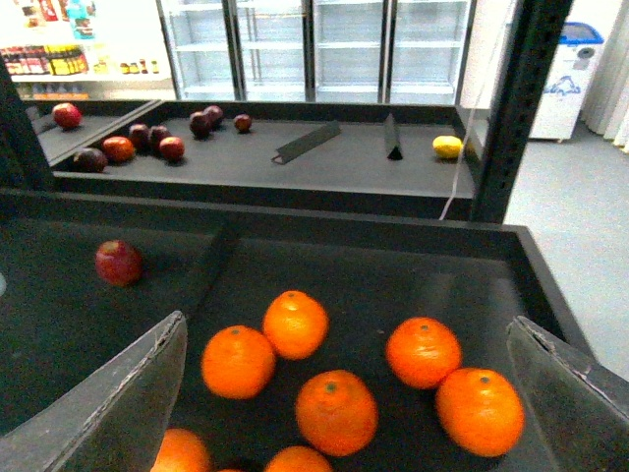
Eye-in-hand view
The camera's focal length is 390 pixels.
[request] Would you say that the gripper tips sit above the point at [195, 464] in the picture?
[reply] yes
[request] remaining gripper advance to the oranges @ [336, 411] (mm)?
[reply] 194 mm
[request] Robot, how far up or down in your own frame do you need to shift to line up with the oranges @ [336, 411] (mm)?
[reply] down 298 mm
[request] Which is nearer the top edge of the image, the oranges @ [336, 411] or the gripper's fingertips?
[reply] the gripper's fingertips
